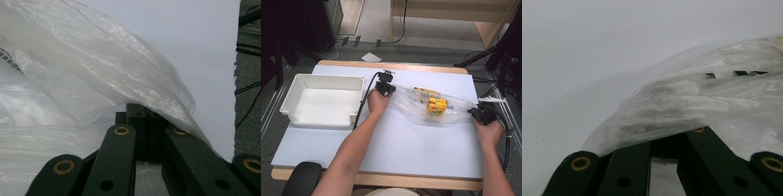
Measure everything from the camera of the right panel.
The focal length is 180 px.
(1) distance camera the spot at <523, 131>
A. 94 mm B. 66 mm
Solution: A. 94 mm
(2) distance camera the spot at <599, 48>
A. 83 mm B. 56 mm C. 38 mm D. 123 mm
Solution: D. 123 mm
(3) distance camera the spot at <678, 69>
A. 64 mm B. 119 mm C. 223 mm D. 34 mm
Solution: B. 119 mm
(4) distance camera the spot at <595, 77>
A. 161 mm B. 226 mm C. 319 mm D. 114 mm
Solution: D. 114 mm
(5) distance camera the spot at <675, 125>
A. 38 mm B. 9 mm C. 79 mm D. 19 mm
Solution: C. 79 mm
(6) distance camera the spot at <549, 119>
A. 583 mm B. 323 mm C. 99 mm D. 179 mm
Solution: C. 99 mm
